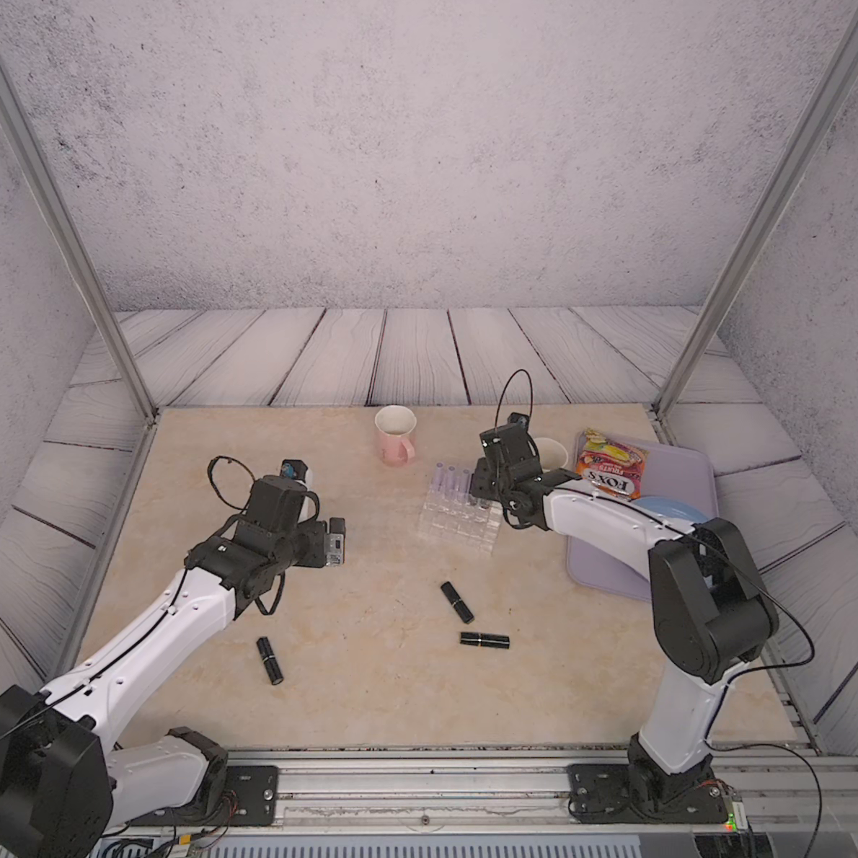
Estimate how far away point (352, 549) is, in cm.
100.6
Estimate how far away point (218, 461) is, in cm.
64.1
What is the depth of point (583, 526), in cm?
62.6
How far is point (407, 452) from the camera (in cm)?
103.4
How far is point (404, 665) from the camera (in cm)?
86.7
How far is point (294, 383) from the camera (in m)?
1.221
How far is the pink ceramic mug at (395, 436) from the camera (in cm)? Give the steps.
Actual span ~ 12.8 cm
Edge pixels: (395, 404), (395, 468)
Apparent span = 468 - 404 = 64 px
Focal length ~ 540 px
Depth = focal length * actual span / apparent span = 540 * 12.8 / 64 = 108.0 cm
